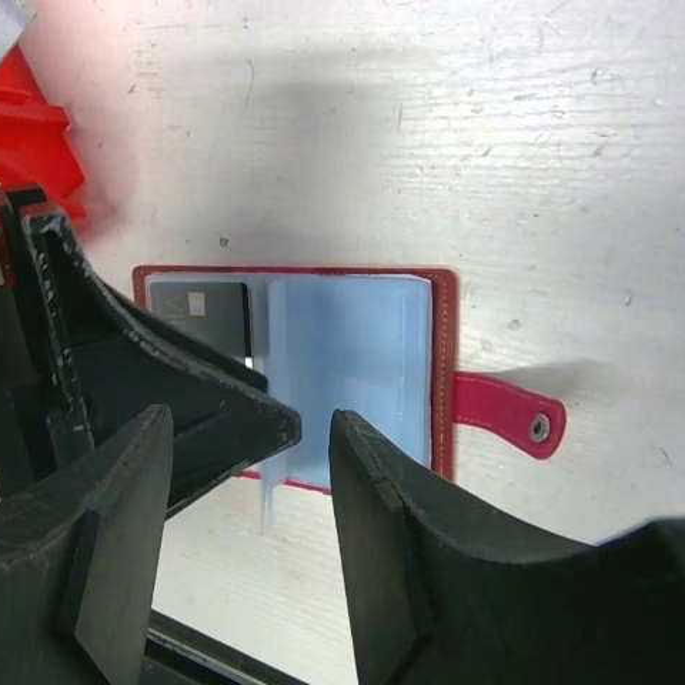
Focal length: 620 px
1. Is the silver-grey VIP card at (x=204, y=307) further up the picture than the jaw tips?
Yes.
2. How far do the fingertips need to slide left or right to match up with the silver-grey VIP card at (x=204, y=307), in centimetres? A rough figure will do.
Left: 2 centimetres.
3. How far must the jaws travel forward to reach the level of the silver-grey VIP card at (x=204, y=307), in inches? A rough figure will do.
5 inches.
